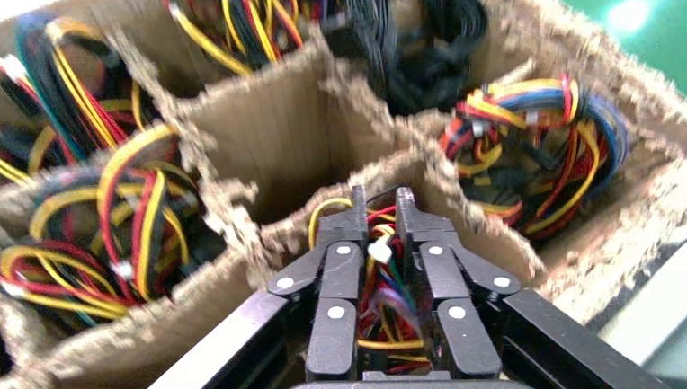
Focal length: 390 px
What's the 3D distance pixel column 561, row 28 to the frayed cardboard walls seen at column 242, row 211, in cm? Format: JSON
Answer:
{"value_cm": 19.0}
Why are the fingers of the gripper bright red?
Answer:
The fingers of the gripper are not bright red; they are black.
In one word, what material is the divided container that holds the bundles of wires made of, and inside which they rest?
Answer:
Cardboard
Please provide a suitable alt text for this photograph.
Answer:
A black robotic gripper reaches into a divided cardboard box containing bundles of coloured wires.
